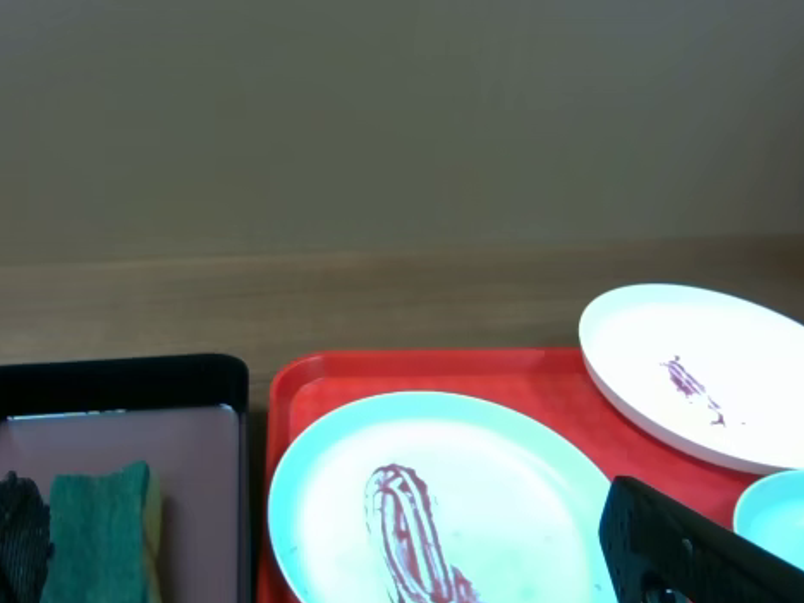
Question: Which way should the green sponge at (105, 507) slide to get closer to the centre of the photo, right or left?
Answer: right

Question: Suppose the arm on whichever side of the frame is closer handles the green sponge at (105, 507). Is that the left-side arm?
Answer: yes

